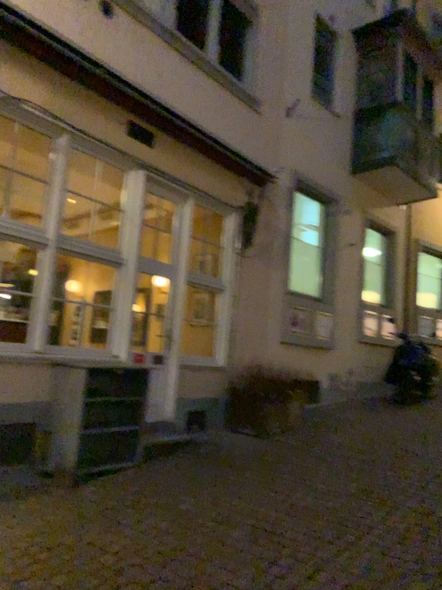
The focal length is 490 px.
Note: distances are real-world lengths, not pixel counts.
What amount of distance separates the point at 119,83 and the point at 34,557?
3.78 m

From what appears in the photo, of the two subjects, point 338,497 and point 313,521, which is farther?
point 338,497

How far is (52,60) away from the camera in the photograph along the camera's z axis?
4109 millimetres

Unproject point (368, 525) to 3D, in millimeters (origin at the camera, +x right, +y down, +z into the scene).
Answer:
(978, 1561, 3240)

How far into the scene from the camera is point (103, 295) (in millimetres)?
4758

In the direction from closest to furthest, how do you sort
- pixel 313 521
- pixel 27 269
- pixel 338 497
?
1. pixel 313 521
2. pixel 338 497
3. pixel 27 269

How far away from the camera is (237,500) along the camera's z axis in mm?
3602

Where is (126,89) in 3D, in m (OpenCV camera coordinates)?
(-0.86, -1.83, 4.53)

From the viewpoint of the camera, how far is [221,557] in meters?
2.71

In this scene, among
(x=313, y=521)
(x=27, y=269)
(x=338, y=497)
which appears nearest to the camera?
(x=313, y=521)

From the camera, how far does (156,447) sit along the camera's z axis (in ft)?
15.6

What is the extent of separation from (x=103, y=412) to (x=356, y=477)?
90.6 inches

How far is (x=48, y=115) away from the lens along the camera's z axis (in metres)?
4.18

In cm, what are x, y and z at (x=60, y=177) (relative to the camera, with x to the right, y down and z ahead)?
(-143, -99, 439)

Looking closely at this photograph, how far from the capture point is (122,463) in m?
4.35

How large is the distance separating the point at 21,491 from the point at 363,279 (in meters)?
3.14

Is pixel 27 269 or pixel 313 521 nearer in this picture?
pixel 313 521

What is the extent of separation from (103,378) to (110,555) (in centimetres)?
196

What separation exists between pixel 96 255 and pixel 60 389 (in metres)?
1.29

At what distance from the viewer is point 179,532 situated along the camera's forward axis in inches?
120

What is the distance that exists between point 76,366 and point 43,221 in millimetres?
1289

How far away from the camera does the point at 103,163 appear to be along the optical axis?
4824mm
